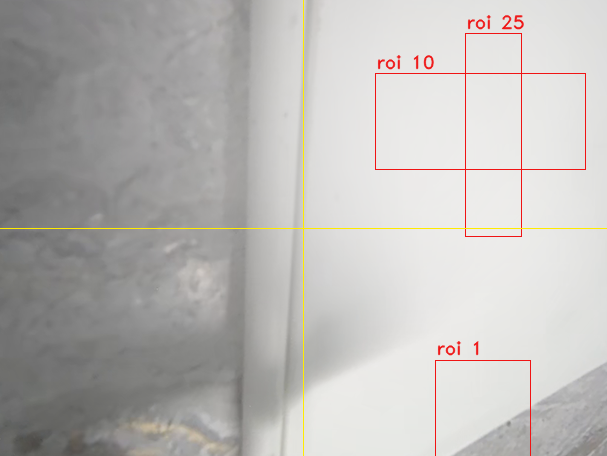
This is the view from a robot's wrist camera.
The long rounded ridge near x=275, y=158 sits 8.4 cm from the camera.
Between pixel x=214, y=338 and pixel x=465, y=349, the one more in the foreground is pixel x=214, y=338.
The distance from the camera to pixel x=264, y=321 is 9.6 cm.
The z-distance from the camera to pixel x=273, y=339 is 9.8 cm.
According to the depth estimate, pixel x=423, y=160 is 9.8 cm from the camera.
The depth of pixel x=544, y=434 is 19.3 cm.
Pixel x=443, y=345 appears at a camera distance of 12.6 cm.
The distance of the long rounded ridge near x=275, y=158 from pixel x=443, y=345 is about 7.0 cm.
